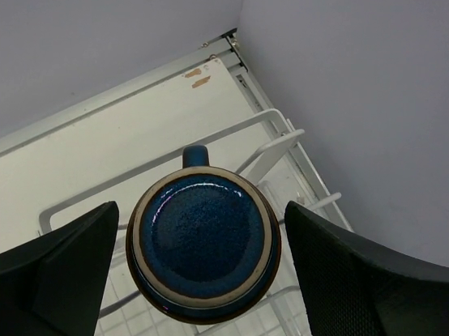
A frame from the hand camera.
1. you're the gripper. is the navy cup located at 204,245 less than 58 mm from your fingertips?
Yes
